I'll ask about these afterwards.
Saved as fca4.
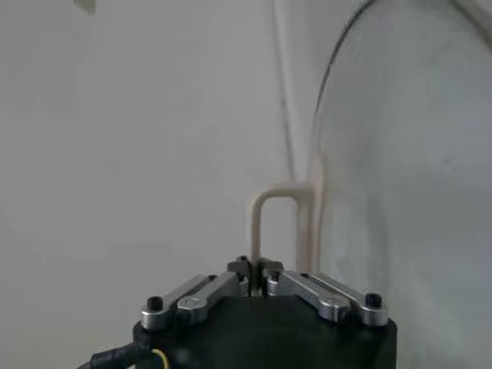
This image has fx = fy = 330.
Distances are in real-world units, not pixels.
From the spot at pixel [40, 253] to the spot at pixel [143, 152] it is 25.8 centimetres.
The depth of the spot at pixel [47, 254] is 56.4 centimetres.
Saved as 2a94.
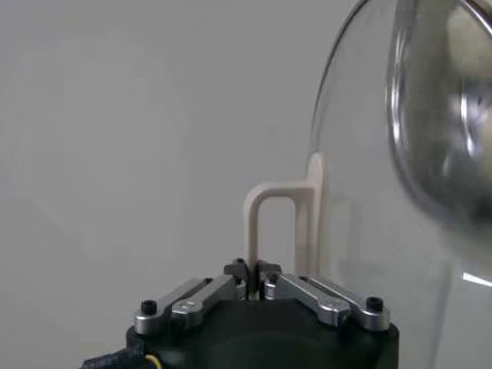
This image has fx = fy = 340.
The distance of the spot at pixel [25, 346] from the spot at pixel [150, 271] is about 28.4 centimetres.
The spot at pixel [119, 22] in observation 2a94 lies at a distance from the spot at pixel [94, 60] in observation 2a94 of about 7.3 centimetres.
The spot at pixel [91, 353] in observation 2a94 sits 59.6 centimetres from the camera.
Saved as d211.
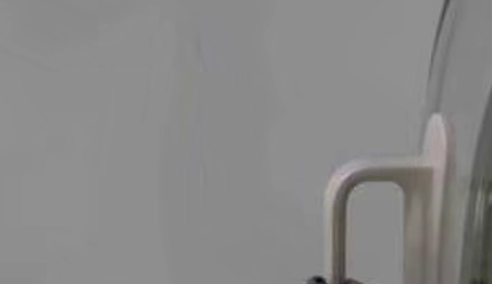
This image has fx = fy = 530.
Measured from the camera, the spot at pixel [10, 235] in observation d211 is 60.7 centimetres away.
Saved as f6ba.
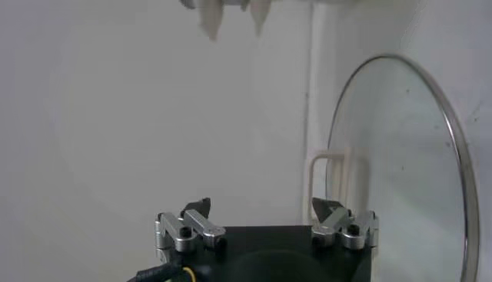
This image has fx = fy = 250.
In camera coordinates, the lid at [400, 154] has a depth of 23.4 centimetres.
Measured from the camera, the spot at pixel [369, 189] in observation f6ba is 29.3 centimetres away.
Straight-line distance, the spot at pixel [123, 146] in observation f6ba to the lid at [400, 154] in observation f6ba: 63.0 centimetres.
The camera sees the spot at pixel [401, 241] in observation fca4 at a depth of 20.9 centimetres.
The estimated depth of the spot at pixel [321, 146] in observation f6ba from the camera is 49.2 centimetres.
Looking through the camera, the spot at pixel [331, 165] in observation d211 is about 54.2 centimetres away.
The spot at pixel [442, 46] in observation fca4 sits 14.5 centimetres from the camera.
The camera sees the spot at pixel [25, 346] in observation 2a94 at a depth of 60.1 centimetres.
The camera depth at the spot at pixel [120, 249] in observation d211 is 58.6 centimetres.
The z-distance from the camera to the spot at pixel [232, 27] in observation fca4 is 53.3 centimetres.
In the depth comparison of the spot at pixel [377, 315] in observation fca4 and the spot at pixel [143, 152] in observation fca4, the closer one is the spot at pixel [377, 315] in observation fca4.
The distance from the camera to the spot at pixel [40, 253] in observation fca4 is 56.4 centimetres.
